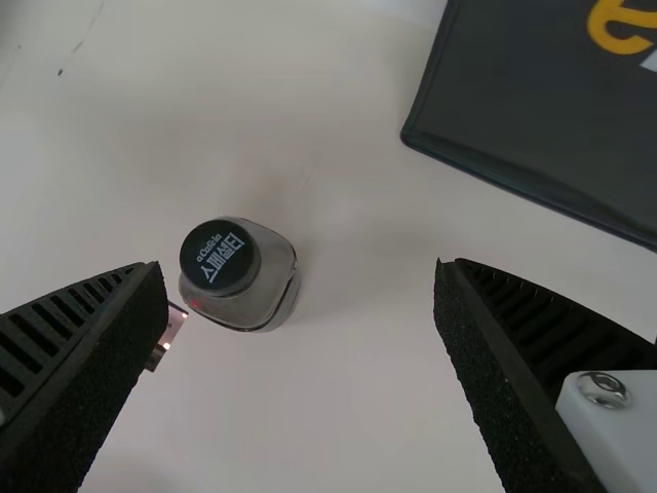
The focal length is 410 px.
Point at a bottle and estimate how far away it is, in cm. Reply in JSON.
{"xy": [240, 279], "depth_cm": 20.7}
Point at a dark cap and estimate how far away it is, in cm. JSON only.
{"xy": [220, 254], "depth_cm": 20.9}
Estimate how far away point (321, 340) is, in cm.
35.6
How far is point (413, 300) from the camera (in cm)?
36.5
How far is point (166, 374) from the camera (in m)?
0.348
